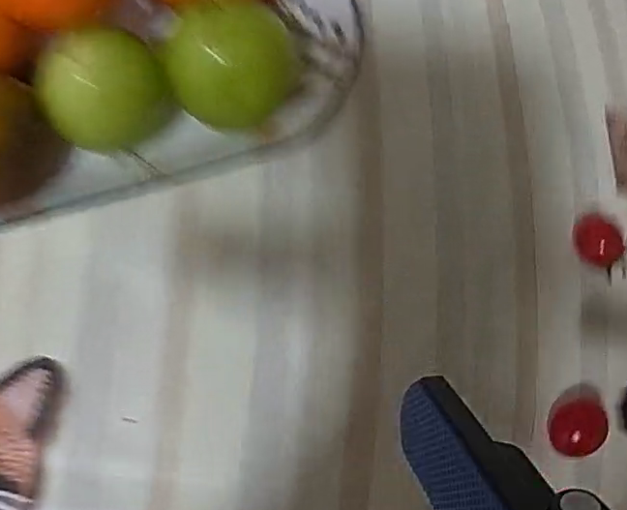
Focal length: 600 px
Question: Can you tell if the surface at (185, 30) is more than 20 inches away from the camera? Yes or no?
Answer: no

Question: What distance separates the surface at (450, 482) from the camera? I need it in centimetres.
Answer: around 10.1 centimetres

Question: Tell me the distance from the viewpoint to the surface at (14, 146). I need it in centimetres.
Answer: around 20.9 centimetres

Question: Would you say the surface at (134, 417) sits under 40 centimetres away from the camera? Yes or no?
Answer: yes

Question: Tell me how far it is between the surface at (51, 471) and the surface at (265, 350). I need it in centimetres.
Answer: around 11.2 centimetres

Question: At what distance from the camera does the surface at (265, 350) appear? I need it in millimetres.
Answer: around 262 millimetres

